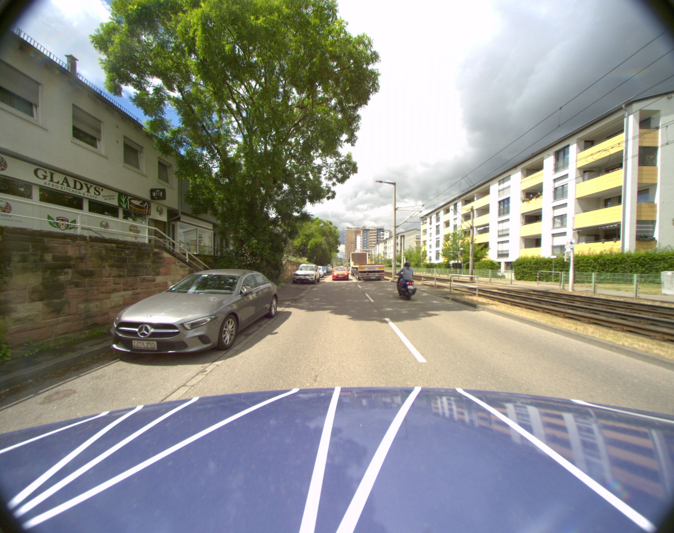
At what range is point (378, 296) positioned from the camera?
458 inches

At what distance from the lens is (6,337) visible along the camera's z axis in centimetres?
340

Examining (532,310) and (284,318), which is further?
(532,310)

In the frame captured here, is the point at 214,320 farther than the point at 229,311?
No

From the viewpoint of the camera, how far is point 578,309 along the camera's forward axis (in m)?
8.40

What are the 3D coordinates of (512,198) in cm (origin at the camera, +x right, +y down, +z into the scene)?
(2159, -870, 2933)

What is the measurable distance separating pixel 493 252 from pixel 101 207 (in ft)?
128

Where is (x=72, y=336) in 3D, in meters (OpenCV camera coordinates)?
(-4.73, 1.20, 4.21)

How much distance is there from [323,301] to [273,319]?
415cm

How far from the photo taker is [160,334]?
3534mm

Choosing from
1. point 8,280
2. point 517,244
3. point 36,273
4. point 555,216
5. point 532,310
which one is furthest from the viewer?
point 517,244

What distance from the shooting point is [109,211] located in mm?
10644

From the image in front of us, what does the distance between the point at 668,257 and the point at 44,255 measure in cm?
2510

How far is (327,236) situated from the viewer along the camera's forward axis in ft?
150

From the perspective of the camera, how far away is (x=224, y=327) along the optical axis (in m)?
4.34

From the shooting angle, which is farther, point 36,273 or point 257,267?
point 257,267

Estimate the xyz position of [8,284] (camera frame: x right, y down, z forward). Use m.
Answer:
(-4.75, 0.21, 3.41)

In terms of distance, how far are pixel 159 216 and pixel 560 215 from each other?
33.3m

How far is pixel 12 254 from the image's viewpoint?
11.3ft

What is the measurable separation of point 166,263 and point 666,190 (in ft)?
103

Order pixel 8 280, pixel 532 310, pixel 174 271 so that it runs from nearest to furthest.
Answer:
pixel 8 280 < pixel 174 271 < pixel 532 310

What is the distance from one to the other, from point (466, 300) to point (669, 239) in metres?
21.2

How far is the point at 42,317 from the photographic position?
376cm
